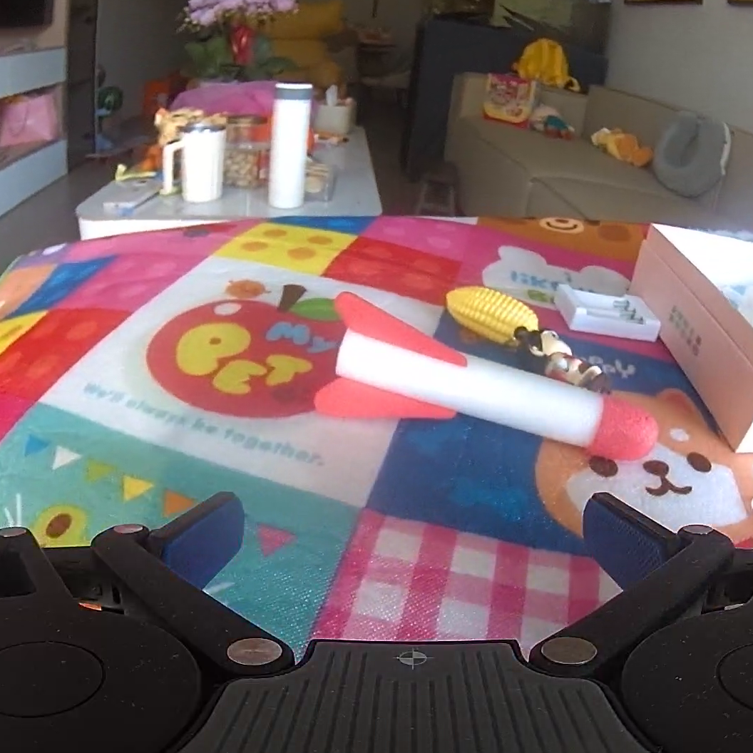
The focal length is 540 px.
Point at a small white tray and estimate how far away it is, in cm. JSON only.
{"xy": [621, 316], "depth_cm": 39.0}
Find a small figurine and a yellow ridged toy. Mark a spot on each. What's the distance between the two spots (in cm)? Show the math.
Small figurine: pixel (545, 355), depth ≈ 29.4 cm
Yellow ridged toy: pixel (482, 310), depth ≈ 33.3 cm
Offset in the image plane ≈ 4.2 cm
Depth offset = 33.3 - 29.4 = 3.9 cm
Distance = sqrt(offset in the image plane^2 + depth offset^2) = sqrt(4.2^2 + 3.9^2) = 5.7 cm
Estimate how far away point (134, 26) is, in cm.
280.8
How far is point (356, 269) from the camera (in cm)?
40.3
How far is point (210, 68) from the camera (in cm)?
143.4
